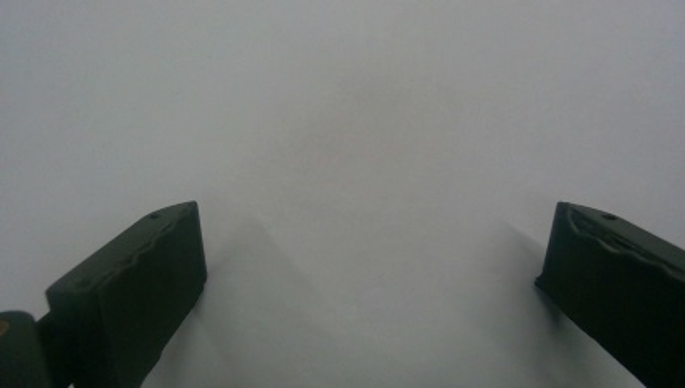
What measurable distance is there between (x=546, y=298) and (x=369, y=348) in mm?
49

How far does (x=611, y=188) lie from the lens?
108 millimetres

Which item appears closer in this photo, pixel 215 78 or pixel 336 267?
pixel 336 267

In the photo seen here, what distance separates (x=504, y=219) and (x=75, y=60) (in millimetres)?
167

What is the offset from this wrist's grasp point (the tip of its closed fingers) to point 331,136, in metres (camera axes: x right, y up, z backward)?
(-0.012, 0.028, -0.006)

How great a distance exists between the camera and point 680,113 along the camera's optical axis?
0.120 meters

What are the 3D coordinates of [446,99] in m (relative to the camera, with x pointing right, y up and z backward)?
(0.037, 0.034, -0.124)

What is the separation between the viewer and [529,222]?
103mm

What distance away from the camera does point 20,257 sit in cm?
10.0

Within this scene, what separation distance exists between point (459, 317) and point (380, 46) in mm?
102

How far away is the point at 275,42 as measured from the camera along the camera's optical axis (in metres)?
0.138

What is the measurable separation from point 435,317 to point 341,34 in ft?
0.362

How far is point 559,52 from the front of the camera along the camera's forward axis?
13.4cm

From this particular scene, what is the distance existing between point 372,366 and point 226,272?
45 millimetres

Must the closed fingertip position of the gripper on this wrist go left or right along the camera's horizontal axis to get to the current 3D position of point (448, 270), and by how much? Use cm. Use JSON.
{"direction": "right", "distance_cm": 2.1}

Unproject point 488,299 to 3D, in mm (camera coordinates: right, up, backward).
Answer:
(40, -28, -93)

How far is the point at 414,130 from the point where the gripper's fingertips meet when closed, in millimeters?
34

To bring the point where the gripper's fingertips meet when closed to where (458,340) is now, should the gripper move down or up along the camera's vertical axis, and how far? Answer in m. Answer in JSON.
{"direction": "down", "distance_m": 0.029}

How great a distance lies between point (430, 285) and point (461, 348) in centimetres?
1.7

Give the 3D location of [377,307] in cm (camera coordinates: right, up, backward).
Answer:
(1.0, -3.0, -9.3)

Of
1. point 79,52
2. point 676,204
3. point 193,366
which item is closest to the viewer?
point 193,366

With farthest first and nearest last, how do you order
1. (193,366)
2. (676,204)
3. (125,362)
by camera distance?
(676,204) > (193,366) > (125,362)

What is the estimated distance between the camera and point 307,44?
137 millimetres

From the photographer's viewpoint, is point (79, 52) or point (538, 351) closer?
point (538, 351)

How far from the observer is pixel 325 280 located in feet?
0.315

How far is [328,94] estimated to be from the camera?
0.126m
